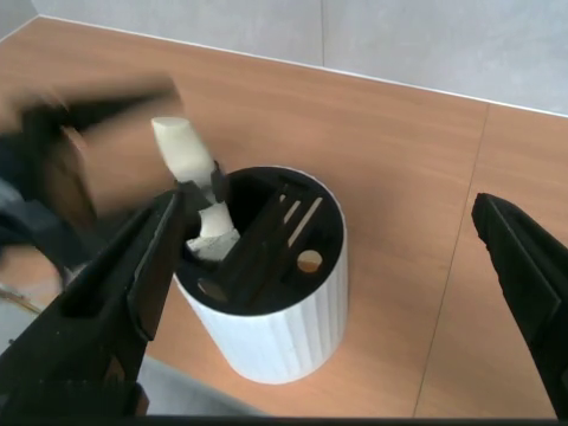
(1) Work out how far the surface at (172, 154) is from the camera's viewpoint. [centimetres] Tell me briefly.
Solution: From the lens, the surface at (172, 154) is about 27.7 centimetres away.
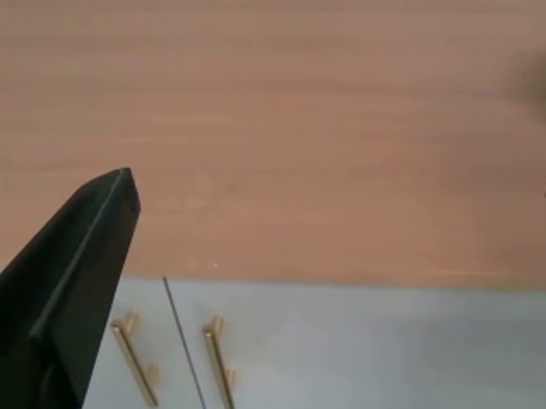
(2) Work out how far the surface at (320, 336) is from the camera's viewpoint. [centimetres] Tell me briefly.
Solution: From the lens, the surface at (320, 336) is about 49.2 centimetres away.
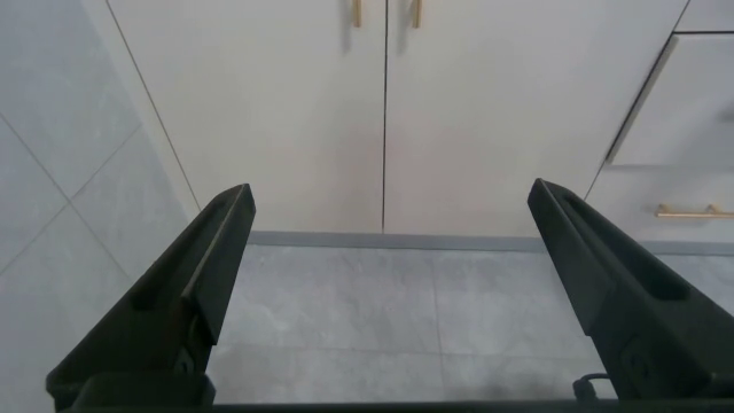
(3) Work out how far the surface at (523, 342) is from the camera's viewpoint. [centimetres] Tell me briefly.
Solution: From the lens, the surface at (523, 342) is about 81.0 centimetres away.
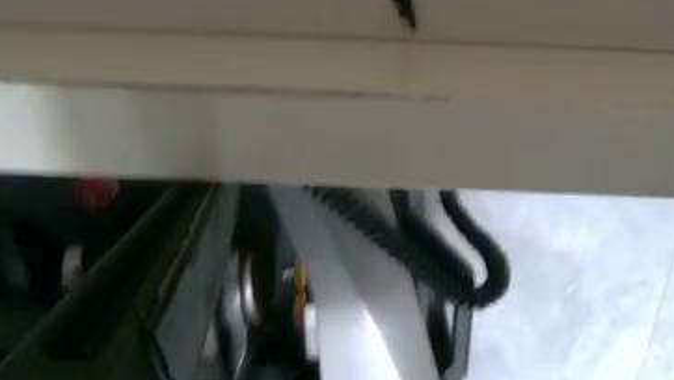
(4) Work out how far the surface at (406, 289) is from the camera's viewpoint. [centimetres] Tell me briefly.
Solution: From the lens, the surface at (406, 289) is about 56.0 centimetres away.
